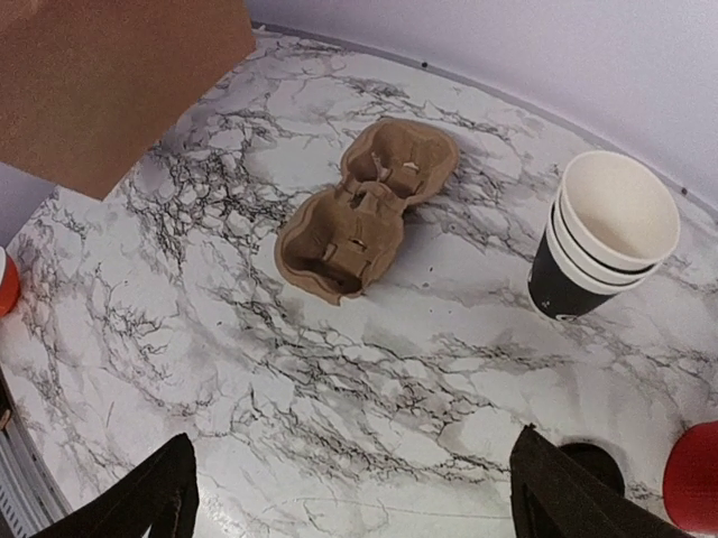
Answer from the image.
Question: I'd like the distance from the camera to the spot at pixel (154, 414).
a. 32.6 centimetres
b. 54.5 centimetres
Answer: a

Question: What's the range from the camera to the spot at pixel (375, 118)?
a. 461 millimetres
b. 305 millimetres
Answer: a

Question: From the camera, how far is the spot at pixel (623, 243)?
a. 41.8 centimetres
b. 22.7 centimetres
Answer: b

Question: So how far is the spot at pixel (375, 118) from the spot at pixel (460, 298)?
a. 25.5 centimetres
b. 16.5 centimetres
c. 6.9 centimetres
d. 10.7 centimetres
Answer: a

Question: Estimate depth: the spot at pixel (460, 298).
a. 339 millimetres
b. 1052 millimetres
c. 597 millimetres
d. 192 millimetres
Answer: a

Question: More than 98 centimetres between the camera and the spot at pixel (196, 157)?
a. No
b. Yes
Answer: a

